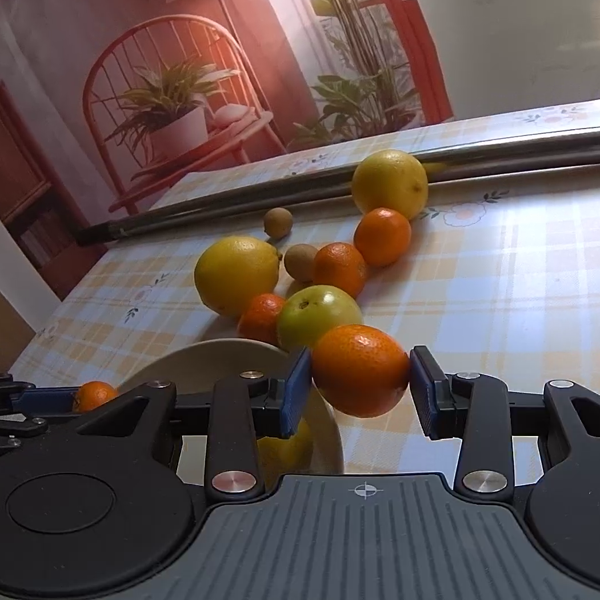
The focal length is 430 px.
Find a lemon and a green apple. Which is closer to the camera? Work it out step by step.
Lemon: at (238, 268), depth ≈ 27.9 cm
Green apple: at (315, 310), depth ≈ 21.6 cm
Comparison: 21.6 < 27.9
Answer: green apple
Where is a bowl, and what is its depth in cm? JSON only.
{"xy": [200, 363], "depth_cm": 24.5}
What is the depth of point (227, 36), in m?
0.870
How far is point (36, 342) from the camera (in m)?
0.419
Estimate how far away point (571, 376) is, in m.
0.173
